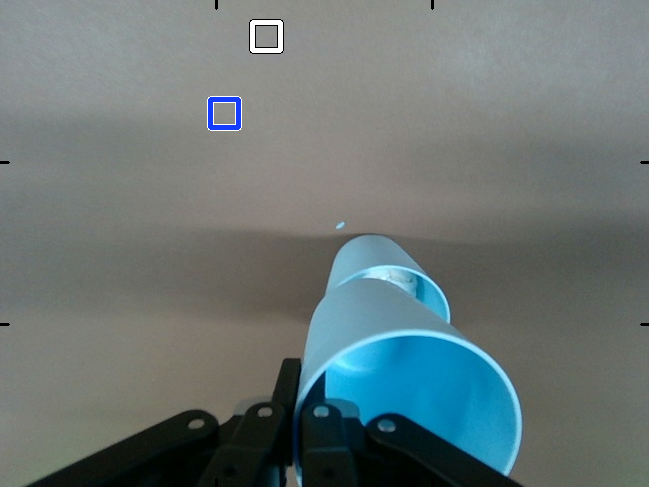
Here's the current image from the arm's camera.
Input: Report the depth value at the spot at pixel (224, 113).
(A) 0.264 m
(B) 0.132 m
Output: (A)
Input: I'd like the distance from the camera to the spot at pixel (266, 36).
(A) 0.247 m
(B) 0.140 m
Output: (A)
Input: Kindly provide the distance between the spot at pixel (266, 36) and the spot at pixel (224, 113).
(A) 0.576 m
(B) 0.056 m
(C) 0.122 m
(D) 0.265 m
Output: (B)
